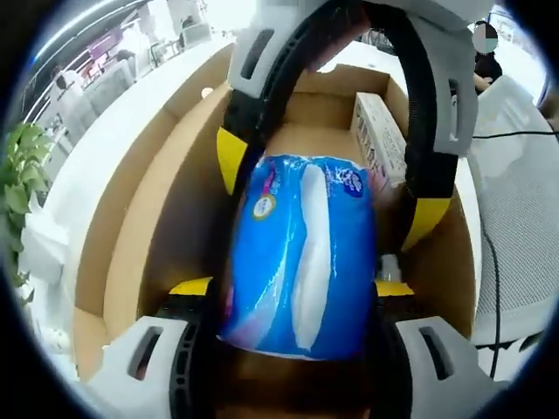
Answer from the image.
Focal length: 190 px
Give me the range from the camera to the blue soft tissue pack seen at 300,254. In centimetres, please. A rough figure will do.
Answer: The blue soft tissue pack seen at 300,254 sits about 9 cm away.
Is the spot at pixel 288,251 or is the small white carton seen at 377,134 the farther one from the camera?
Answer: Probably the small white carton seen at 377,134.
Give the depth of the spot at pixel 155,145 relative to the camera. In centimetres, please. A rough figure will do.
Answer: It's roughly 19 cm from the lens.
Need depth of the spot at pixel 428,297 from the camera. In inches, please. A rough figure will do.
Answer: The camera is 3 in from the spot at pixel 428,297.
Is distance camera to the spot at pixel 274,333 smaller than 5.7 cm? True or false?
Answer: false
